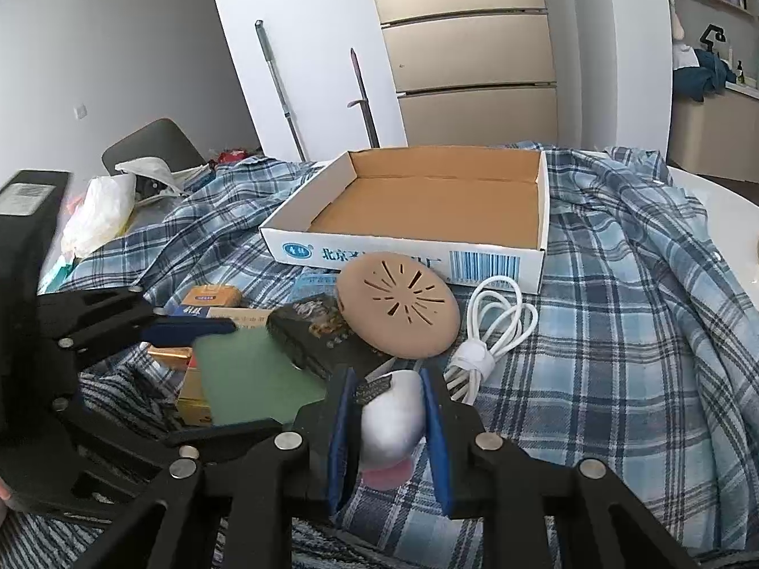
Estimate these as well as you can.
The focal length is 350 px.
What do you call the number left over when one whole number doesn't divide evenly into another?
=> It is called the remainder.
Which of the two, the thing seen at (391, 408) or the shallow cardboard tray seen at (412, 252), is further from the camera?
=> The shallow cardboard tray.
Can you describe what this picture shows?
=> Black gripper jaws hold a white object above a blue plaid cloth, with an open cardboard box, a tan round item with slots, a coiled white cable and some small packages nearby.
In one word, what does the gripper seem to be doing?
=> Grasping
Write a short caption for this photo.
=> A robot gripper holds a small white object in front of an open box on plaid fabric.
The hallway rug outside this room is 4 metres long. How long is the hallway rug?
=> 4 metres long
